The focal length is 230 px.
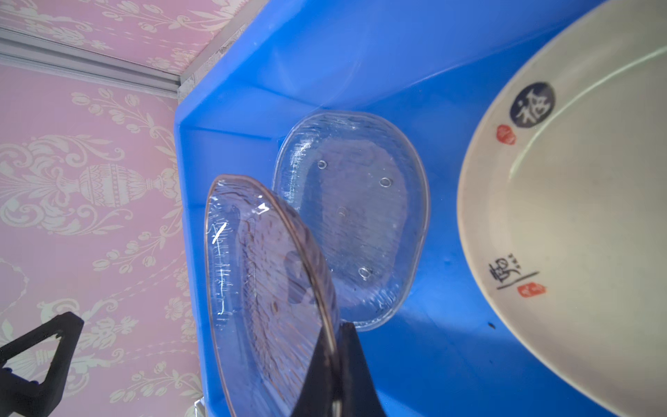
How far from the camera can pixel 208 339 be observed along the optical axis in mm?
200

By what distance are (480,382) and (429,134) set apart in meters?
0.142

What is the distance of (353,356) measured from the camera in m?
0.073

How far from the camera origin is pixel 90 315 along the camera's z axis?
0.452 meters

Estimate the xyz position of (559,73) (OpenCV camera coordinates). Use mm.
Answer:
(94, -51, 98)

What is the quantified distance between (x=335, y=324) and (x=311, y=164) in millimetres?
130

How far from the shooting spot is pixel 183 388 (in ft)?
1.893

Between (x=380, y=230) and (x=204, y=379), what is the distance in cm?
19.5

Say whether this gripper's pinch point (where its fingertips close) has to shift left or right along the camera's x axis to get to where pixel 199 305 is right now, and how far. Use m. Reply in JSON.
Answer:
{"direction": "left", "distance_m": 0.114}

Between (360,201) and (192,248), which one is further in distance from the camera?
(192,248)

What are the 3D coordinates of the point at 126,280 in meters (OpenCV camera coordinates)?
(-0.437, 0.152, 0.488)

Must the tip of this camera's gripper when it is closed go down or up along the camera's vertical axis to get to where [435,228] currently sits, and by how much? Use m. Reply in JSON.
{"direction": "up", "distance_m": 0.036}

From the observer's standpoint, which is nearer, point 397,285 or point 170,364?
point 397,285

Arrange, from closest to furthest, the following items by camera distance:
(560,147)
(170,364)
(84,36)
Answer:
1. (560,147)
2. (84,36)
3. (170,364)

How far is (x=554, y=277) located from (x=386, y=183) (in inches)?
3.67

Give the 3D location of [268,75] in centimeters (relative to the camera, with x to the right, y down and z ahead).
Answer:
(-3.6, -6.5, 12.7)

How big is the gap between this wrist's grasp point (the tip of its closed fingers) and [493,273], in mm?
84

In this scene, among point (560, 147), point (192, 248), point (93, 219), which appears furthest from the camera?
point (93, 219)

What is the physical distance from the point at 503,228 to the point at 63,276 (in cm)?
66.3

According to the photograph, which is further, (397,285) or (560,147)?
(397,285)

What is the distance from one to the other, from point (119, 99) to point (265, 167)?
1.517 ft

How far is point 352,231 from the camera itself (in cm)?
17.5

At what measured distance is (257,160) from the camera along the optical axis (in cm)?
23.3

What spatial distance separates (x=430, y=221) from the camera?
15.1 cm

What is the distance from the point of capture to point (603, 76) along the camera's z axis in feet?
0.304

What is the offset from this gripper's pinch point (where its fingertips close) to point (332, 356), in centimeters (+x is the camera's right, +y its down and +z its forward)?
(0.0, -0.5, -2.0)

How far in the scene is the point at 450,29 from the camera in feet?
0.334
